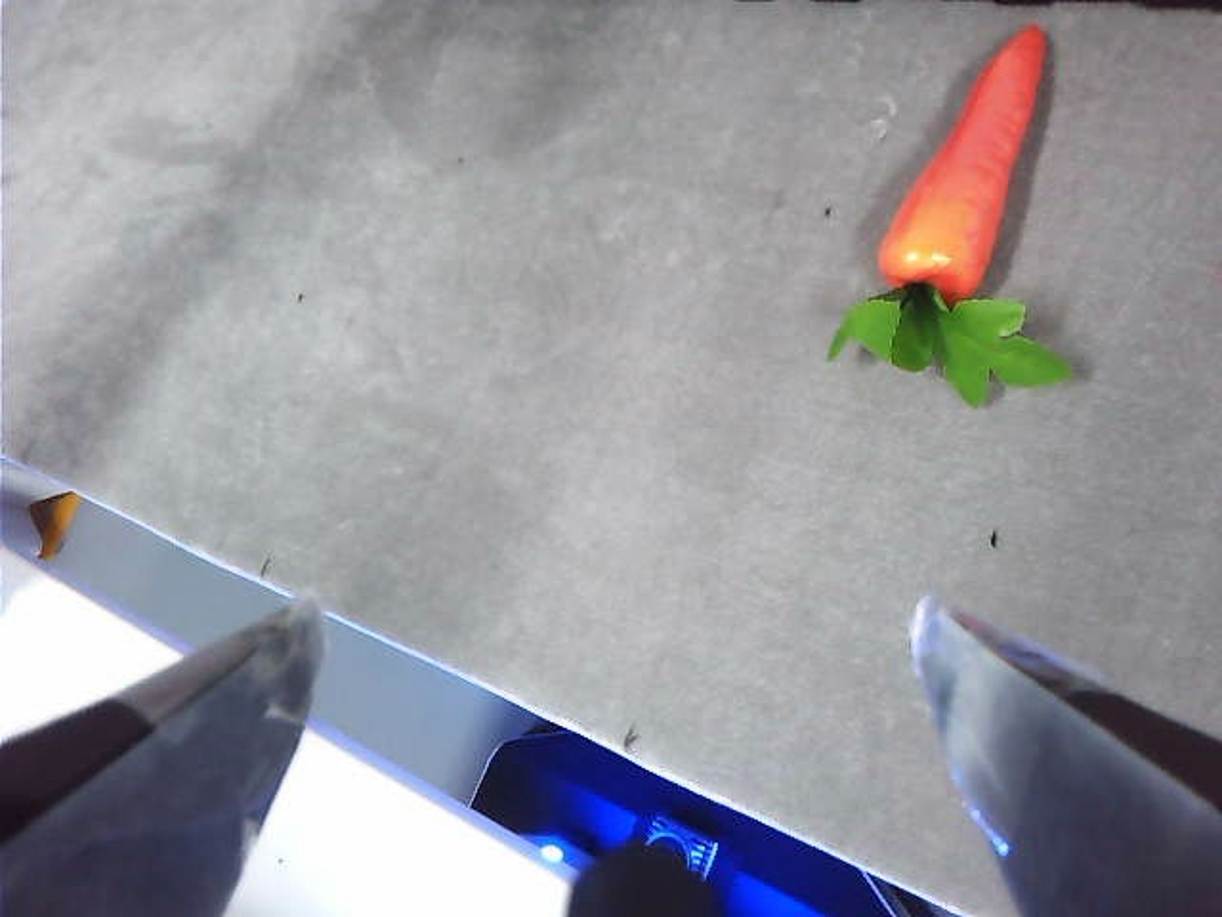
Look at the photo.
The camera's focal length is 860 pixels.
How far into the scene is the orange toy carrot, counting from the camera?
33.2 centimeters.
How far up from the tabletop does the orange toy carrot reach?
4.5 centimeters.
